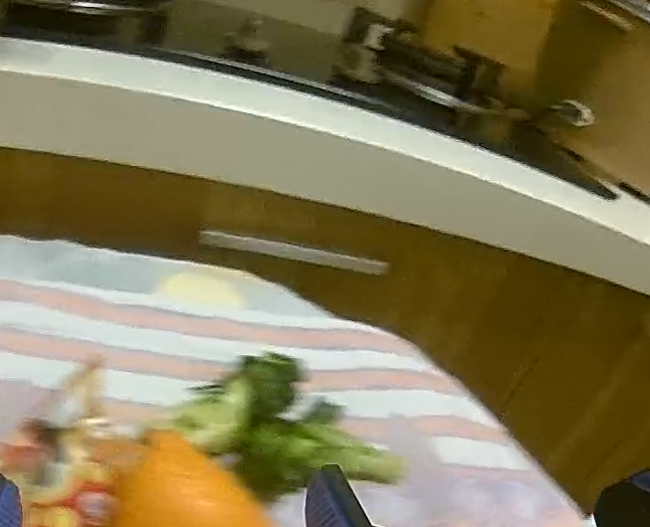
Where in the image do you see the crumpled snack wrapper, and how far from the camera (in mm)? (63,505), 200 millimetres
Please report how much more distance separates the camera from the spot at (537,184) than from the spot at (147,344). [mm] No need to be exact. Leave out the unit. 202
